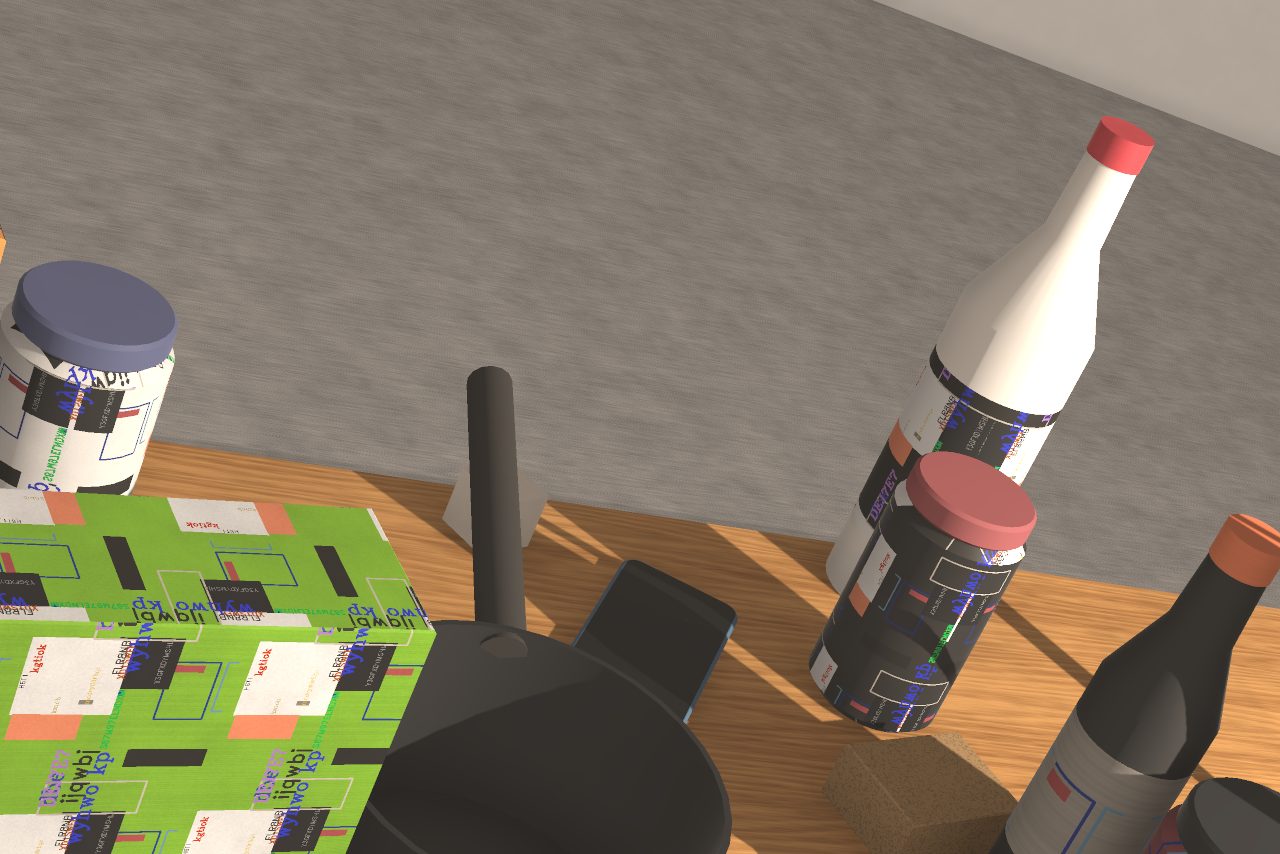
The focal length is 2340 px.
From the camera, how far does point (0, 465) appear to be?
1062 mm

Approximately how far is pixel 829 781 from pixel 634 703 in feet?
0.60

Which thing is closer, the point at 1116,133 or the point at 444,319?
the point at 1116,133

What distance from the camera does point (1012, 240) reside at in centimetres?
365.3

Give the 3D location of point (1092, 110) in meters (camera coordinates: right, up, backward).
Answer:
(0.849, 0.594, -4.383)

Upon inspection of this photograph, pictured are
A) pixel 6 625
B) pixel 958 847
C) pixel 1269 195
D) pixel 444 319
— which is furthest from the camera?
pixel 1269 195

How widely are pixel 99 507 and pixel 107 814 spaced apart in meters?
0.10

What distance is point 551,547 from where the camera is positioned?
1237 mm

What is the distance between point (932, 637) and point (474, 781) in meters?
0.27

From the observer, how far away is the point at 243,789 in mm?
756

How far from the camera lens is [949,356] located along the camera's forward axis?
124.0 centimetres

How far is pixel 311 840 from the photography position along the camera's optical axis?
0.78m

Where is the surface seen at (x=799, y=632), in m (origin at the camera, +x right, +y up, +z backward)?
(0.086, -0.111, -1.258)

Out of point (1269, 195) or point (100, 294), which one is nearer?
point (100, 294)

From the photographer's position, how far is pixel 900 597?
116.5cm

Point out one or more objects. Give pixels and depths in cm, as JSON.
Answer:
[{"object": "jar", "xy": [81, 378], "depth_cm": 103.6}]

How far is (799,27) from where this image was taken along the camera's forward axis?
4.15m

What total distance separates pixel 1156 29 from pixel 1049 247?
3415mm
